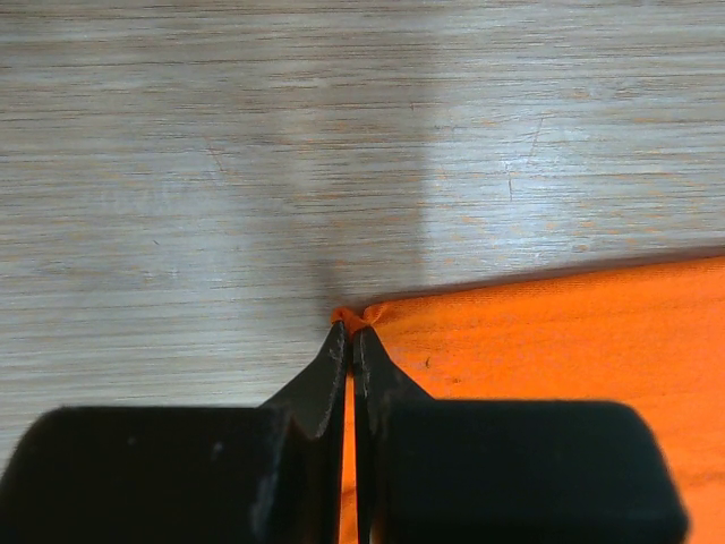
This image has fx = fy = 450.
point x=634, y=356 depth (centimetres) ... 15.8
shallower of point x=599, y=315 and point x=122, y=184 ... point x=122, y=184
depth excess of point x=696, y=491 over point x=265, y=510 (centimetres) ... 16.4
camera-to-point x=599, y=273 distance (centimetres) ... 14.5
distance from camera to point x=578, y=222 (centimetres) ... 13.6
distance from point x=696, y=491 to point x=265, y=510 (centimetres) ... 23.8
